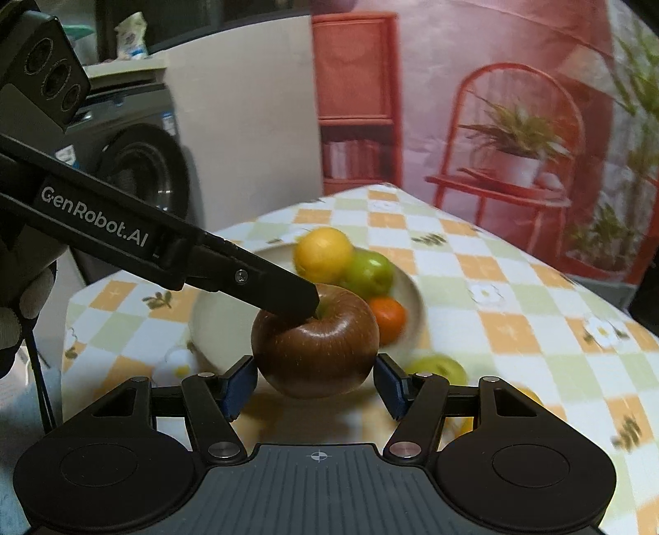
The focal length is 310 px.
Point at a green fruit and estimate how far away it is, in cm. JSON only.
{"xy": [369, 273], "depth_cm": 25.9}
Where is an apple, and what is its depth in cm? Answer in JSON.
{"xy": [325, 355], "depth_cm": 12.1}
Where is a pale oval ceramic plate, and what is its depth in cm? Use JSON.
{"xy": [220, 320], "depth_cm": 26.6}
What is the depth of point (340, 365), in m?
0.123
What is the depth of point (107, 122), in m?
0.693
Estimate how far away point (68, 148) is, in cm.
58.1
